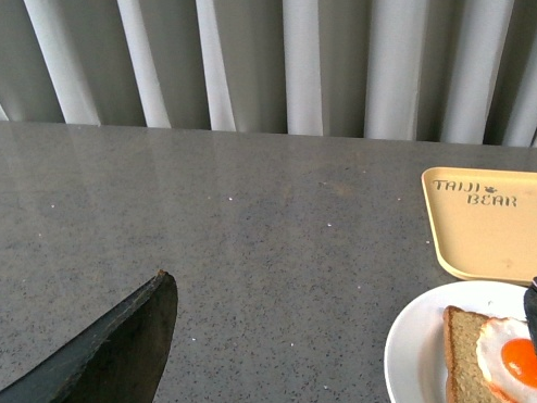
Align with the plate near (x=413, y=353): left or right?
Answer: Right
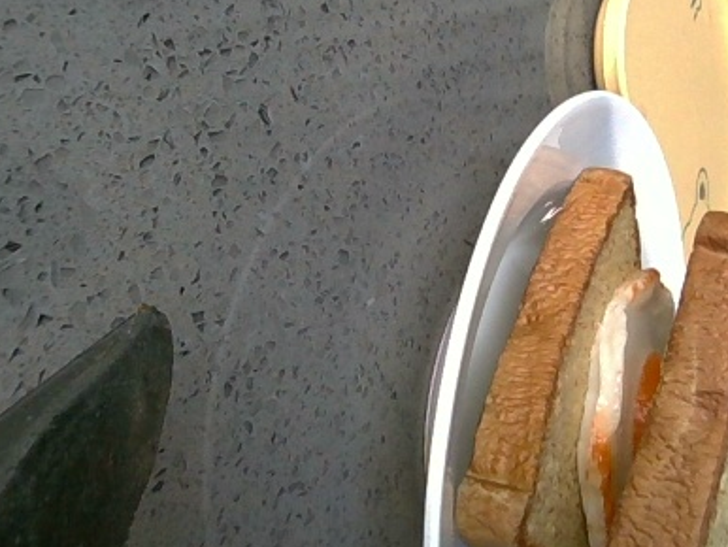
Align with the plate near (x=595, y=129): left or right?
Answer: Right
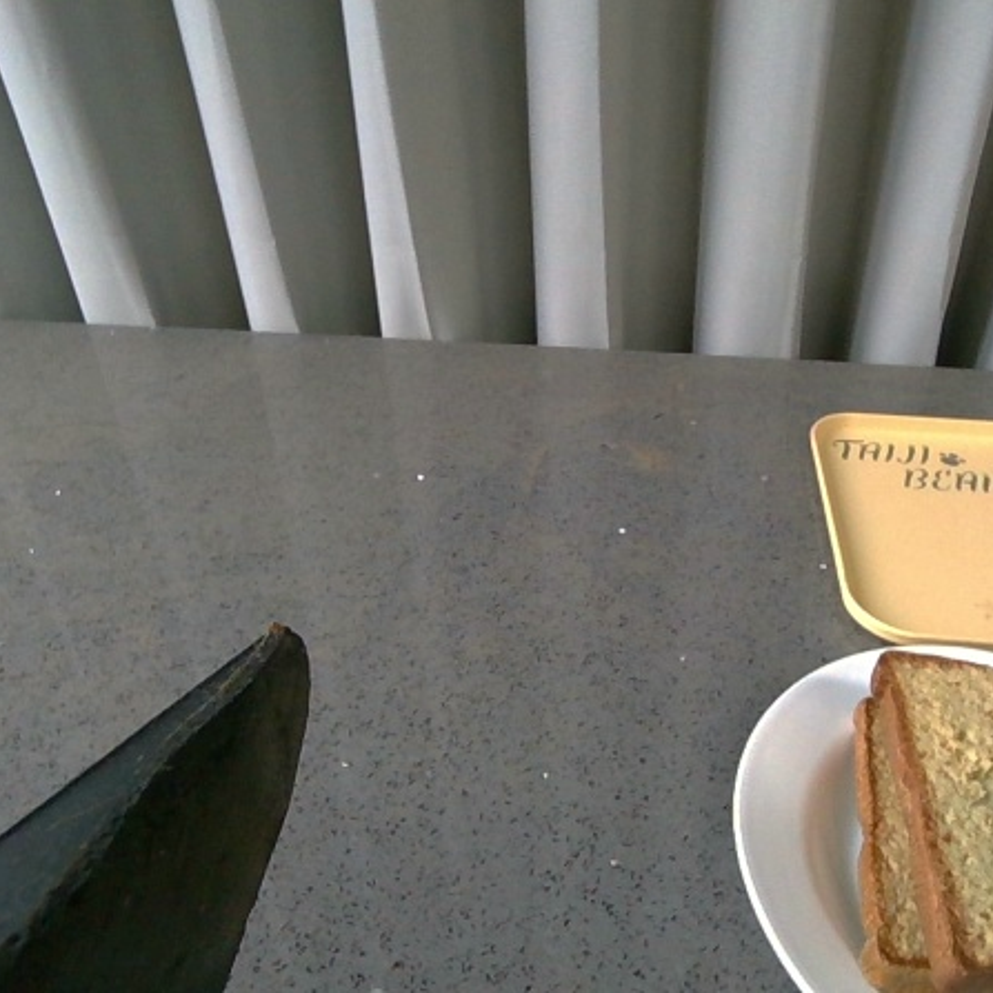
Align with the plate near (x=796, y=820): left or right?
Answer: Right
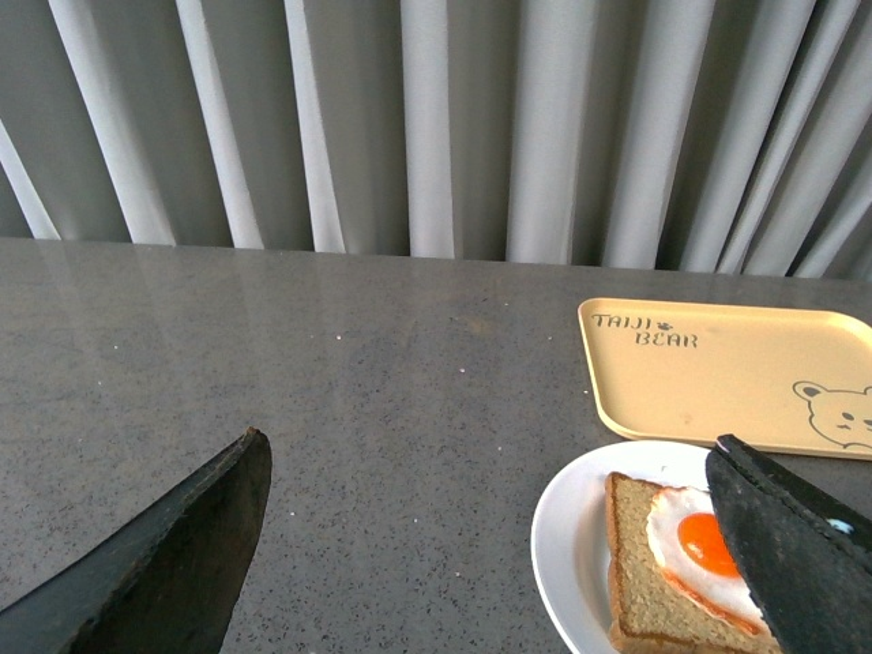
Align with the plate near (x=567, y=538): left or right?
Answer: Right
